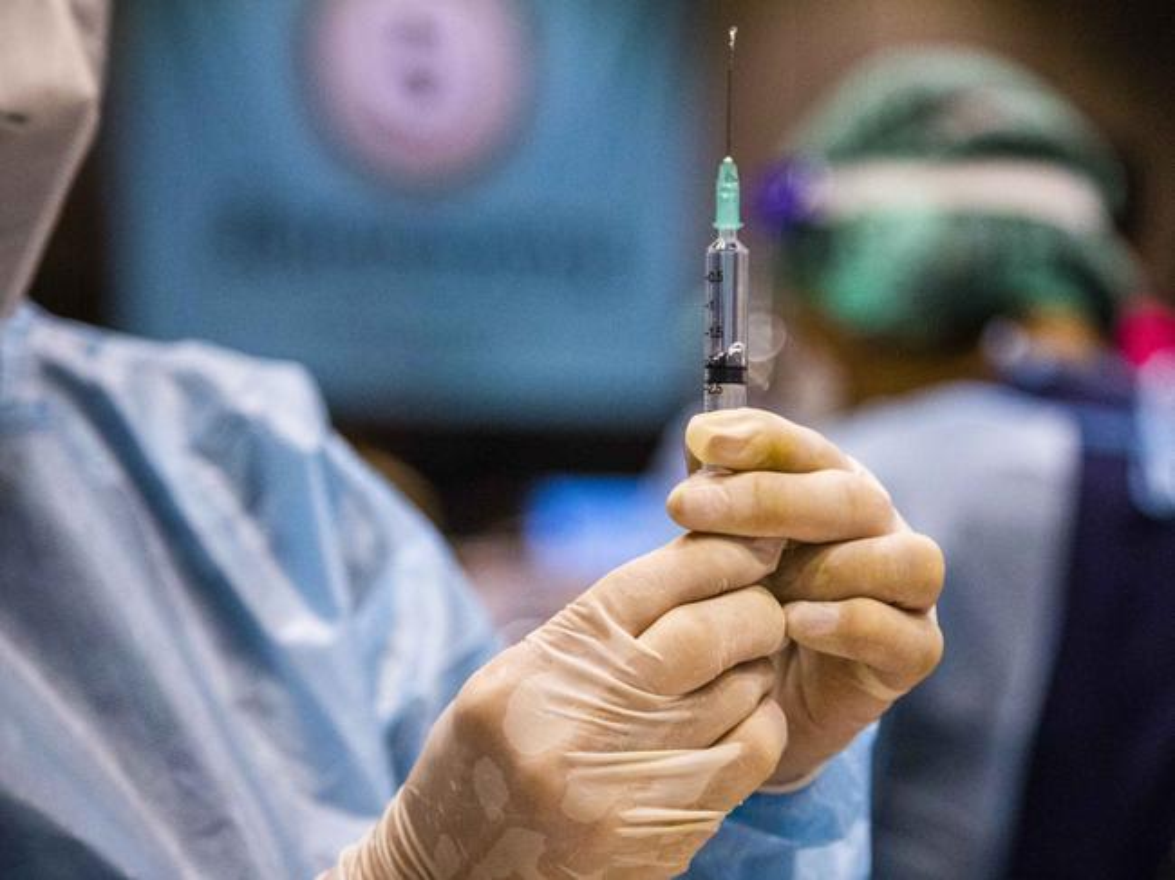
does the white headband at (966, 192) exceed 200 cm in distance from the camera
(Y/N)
N
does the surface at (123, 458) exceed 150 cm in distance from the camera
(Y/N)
N
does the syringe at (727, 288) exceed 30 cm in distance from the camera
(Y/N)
Y
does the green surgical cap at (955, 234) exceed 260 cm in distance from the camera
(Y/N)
N
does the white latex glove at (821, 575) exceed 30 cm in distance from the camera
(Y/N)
Y
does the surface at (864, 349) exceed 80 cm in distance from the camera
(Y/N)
Y
